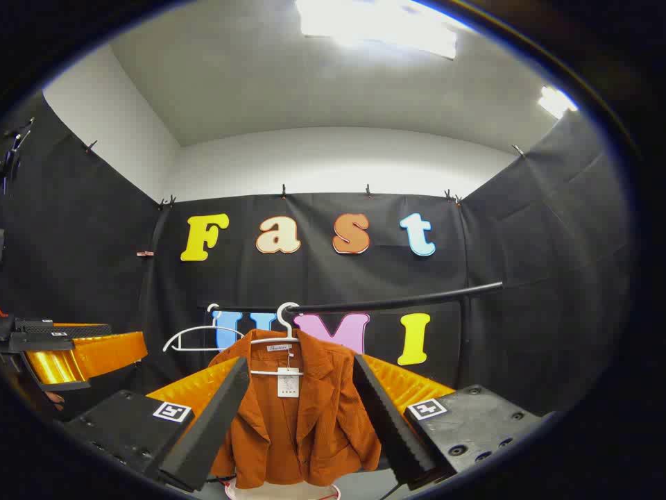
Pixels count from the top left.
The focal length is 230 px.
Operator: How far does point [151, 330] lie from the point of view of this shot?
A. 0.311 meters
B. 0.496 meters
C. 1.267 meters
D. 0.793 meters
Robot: D.
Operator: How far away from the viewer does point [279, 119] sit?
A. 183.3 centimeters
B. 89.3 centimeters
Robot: A.
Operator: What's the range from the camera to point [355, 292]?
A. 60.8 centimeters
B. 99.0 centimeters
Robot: B.
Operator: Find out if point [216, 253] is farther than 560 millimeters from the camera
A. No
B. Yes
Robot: B.
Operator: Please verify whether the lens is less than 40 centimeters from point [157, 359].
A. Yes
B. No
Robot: B.
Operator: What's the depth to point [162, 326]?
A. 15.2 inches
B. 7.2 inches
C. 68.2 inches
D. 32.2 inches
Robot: D.
